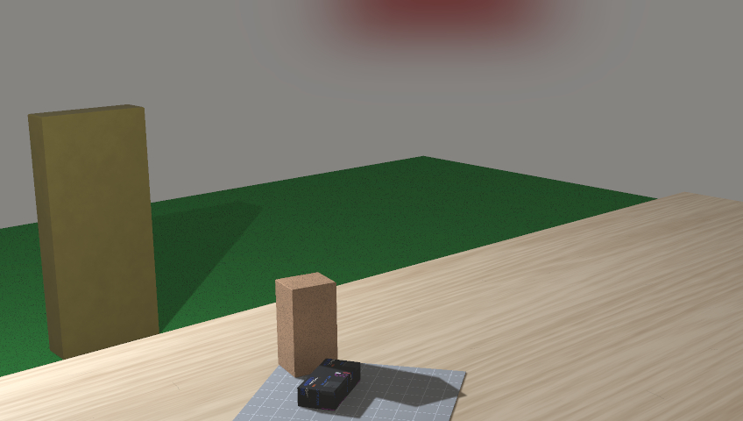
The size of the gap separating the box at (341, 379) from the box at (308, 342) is 1.3 cm.
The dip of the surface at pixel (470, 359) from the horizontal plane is 0°.
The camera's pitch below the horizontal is 13°.
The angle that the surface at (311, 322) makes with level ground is 90°.
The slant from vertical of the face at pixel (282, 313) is 0°.
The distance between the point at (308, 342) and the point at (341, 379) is 7.9 cm.
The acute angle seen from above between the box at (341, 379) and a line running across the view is 72°.
